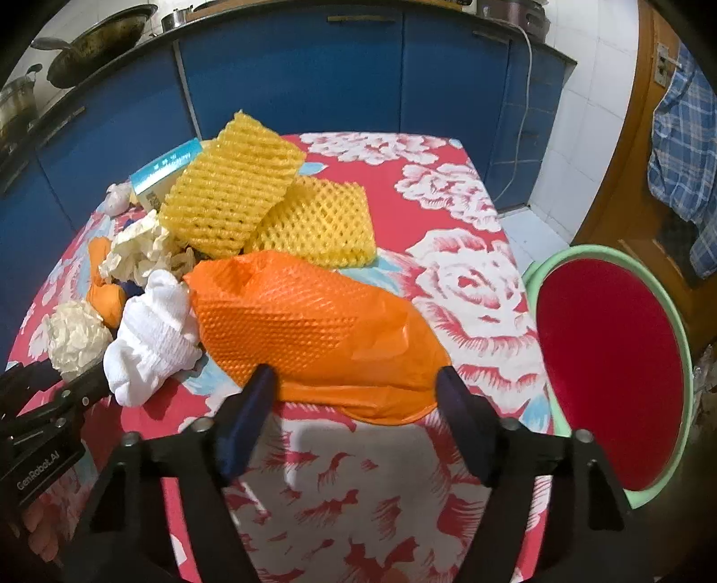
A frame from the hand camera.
Question: Can you estimate how far the orange bag at (x=313, y=327) is from the surface at (x=357, y=193), in centimeters? Just the number.
Answer: 12.7

Question: The orange bag at (x=313, y=327) closer than 4.5 centimeters to the lens?
Answer: no

Question: Does the surface at (x=443, y=225) appear deeper in the image than the table at (x=358, y=493)?
Answer: yes

Question: Tell me the distance between the camera and the surface at (x=214, y=301). Report lengths in centimeters. Just the number.
Answer: 10.0

Question: Tell me the depth offset from the surface at (x=143, y=371) to the surface at (x=357, y=193). Report lengths in centimeters. Just the number.
Answer: 9.2

